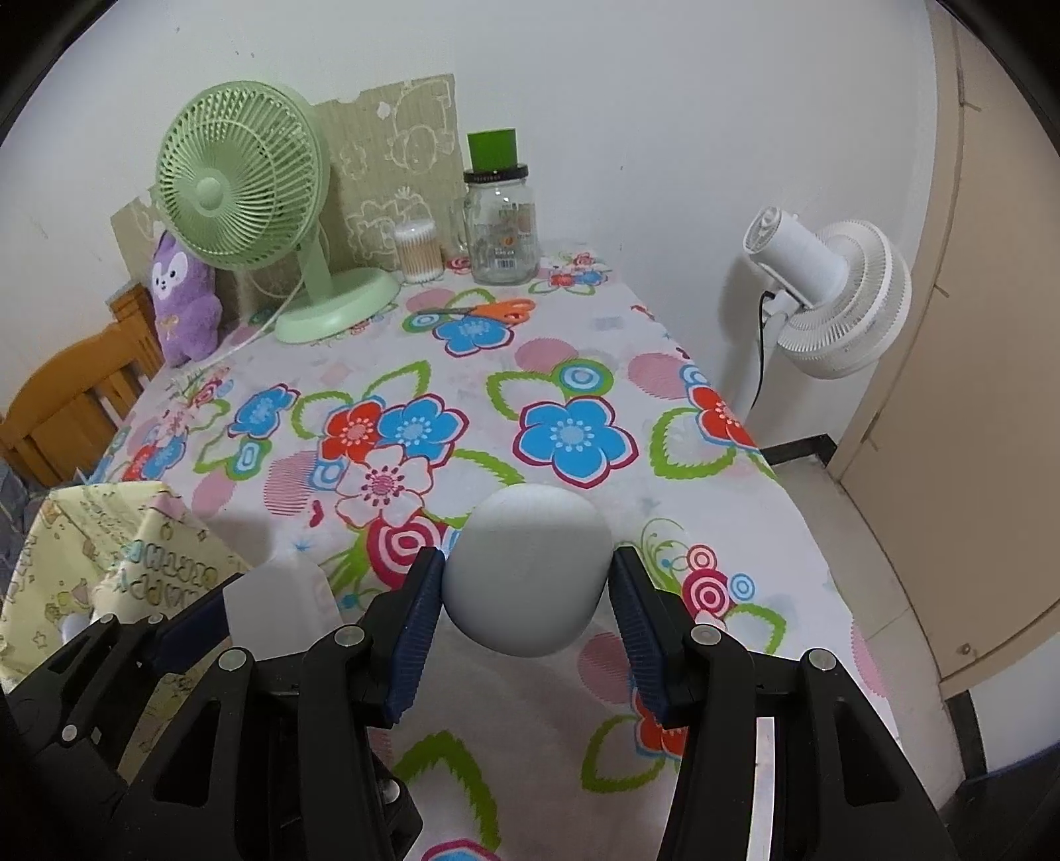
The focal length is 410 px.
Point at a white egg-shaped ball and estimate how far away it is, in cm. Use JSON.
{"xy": [524, 578], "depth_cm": 10.8}
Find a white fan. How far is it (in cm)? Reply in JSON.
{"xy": [837, 309], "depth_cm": 43.6}
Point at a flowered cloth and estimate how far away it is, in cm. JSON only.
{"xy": [355, 450], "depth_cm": 27.9}
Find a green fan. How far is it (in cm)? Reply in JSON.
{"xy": [240, 175], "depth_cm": 22.8}
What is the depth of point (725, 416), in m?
0.276
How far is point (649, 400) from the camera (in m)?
0.291
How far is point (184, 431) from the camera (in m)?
0.322
